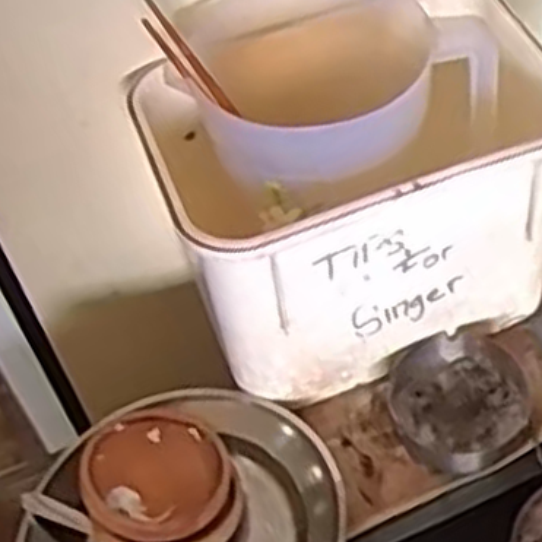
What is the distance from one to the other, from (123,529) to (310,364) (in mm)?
166

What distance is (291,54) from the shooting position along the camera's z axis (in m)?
0.76

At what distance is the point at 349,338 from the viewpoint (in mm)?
737

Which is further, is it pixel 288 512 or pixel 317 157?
pixel 288 512

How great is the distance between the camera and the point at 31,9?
3.365 feet

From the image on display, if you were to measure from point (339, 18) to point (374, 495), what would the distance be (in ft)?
1.12

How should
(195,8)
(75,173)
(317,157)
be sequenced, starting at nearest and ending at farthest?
(317,157), (195,8), (75,173)

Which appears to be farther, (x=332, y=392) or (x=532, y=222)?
(x=332, y=392)

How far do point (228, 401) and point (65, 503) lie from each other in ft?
0.42

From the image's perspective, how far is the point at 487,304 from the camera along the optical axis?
2.522 feet

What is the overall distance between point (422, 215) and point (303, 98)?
17.4cm

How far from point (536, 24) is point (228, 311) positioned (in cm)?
38.2

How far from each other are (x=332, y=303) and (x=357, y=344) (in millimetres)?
60

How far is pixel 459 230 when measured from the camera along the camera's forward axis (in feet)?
2.25

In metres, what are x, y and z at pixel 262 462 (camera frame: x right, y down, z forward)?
(-0.006, 0.138, 0.770)

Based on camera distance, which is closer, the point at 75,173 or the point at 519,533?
the point at 519,533

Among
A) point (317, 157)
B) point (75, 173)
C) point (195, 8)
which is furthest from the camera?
point (75, 173)

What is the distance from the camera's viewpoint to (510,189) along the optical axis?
26.25 inches

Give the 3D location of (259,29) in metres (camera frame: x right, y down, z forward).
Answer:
(-0.009, -0.174, 0.742)

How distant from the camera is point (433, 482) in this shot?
2.418 ft

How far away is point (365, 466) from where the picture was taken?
75.5 cm

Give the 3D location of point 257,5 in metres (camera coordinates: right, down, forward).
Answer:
(-0.010, -0.187, 0.721)

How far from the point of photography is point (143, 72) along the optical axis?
0.73 metres
